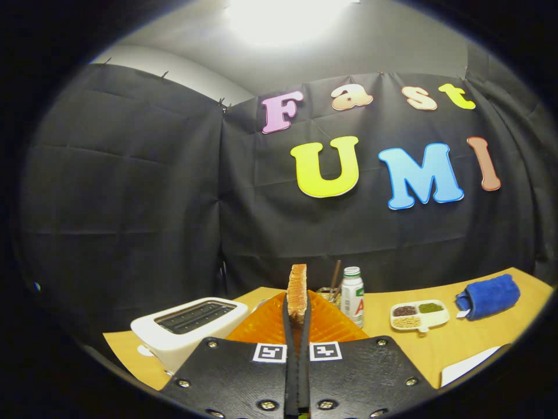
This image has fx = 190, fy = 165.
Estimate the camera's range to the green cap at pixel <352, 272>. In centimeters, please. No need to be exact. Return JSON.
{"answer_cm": 37}
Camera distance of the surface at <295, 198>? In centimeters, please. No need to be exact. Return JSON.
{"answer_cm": 81}
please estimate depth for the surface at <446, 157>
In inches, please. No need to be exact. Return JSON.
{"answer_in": 20}
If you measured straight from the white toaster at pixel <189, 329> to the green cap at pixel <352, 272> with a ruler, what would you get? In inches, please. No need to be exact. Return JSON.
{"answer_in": 13}
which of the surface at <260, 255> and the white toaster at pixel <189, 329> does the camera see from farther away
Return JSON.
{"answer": "surface at <260, 255>"}
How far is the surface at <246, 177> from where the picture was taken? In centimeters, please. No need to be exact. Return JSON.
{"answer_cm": 93}
